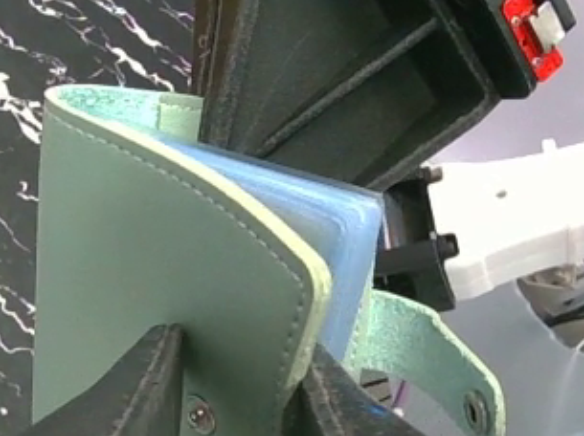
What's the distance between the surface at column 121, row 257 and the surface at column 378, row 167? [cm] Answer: Approximately 6.5 cm.
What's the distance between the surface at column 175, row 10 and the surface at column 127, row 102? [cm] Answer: Approximately 47.6 cm.
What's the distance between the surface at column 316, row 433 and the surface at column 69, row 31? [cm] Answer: Approximately 48.0 cm.
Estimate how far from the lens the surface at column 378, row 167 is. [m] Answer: Approximately 0.175 m.
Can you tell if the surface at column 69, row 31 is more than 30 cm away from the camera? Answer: Yes.
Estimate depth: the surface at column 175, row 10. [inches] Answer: Approximately 23.9 in.
